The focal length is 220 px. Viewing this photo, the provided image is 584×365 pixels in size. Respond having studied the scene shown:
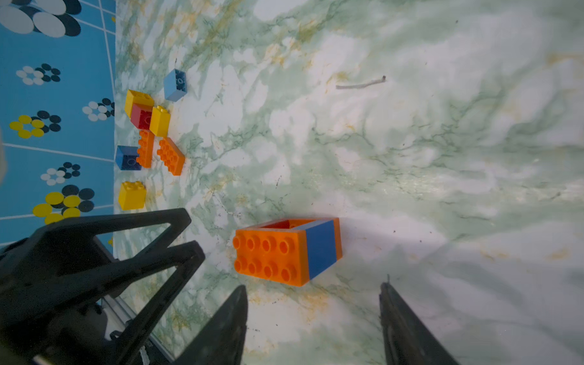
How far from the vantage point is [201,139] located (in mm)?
302

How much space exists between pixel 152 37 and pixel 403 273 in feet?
1.697

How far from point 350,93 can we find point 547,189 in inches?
5.18

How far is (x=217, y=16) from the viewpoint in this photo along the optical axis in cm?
28.0

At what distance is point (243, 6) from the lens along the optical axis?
249 mm

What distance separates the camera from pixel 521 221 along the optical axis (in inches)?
4.42

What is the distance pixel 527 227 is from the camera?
0.111m

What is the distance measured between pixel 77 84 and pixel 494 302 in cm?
82.6

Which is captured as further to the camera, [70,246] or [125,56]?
[125,56]

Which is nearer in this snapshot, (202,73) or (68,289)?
(68,289)

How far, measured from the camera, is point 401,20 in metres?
0.147

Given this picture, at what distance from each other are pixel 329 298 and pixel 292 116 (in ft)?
0.518

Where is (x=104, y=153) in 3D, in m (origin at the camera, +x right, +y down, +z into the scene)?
(-0.491, -0.073, 0.600)

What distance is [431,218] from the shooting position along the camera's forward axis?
5.47 inches

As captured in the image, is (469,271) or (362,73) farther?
(362,73)

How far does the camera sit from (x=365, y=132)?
16.4cm

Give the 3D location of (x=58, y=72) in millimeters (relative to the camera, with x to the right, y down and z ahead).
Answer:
(-539, -240, 533)

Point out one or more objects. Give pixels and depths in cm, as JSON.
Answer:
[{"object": "blue brick", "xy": [321, 249], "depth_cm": 15.6}, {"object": "lone yellow brick", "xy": [132, 195], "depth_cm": 40.9}]
